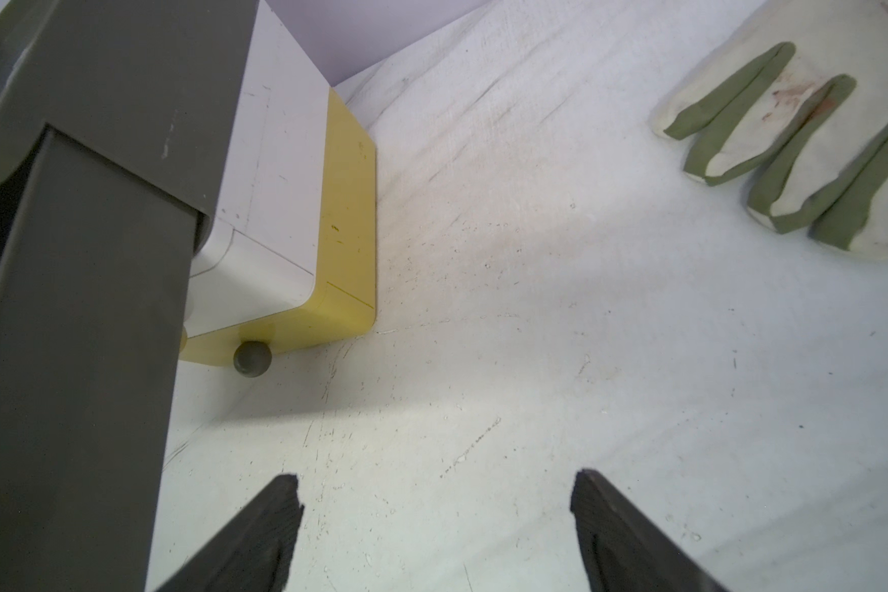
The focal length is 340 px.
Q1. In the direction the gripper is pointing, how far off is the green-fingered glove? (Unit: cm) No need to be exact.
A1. 17cm more.

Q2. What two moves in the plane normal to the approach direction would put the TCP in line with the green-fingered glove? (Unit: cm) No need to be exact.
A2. Jog 22cm to the right and 10cm up.

